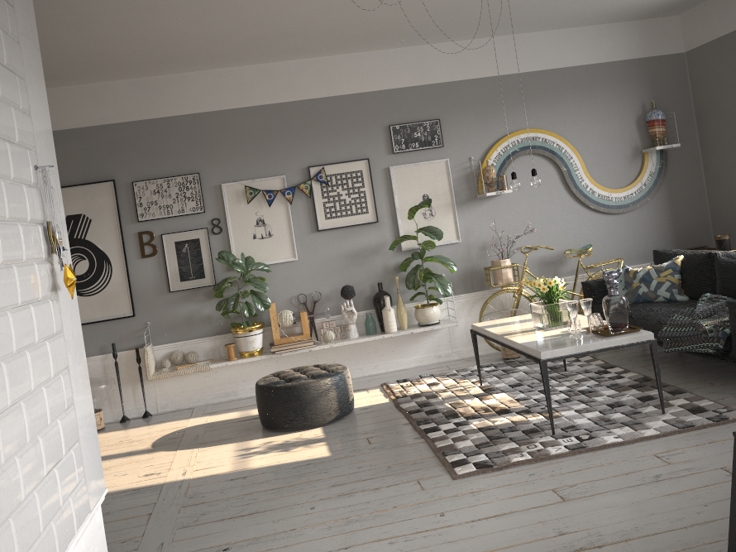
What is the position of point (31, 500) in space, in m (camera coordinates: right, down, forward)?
(-0.87, 0.58, 1.93)

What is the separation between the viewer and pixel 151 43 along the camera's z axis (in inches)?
215

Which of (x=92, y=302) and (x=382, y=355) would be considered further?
(x=382, y=355)

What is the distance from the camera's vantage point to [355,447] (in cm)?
476

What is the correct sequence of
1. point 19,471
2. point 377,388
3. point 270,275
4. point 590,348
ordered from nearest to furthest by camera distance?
point 19,471
point 590,348
point 377,388
point 270,275

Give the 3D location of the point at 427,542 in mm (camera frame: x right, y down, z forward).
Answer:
(259, 1147, 3257)

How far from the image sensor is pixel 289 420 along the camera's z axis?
5.31 meters

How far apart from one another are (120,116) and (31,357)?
16.0 ft

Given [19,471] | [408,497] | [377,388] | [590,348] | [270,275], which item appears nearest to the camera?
[19,471]

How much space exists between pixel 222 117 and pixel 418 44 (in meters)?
1.96

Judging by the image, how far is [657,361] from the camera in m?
4.40

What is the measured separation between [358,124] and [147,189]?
2014mm

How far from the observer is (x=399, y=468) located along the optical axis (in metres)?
4.25

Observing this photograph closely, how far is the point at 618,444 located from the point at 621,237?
3.60 m

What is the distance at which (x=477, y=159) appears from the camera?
274 inches

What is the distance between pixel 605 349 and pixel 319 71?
12.5 feet

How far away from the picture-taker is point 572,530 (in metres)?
3.15

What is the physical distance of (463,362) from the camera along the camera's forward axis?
22.5 ft

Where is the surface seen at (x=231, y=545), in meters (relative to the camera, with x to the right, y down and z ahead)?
(-0.64, 1.26, 3.53)

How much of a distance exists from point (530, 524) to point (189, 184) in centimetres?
446

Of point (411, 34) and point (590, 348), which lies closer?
point (590, 348)

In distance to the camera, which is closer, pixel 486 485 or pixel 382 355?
pixel 486 485

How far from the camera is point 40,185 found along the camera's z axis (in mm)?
2388
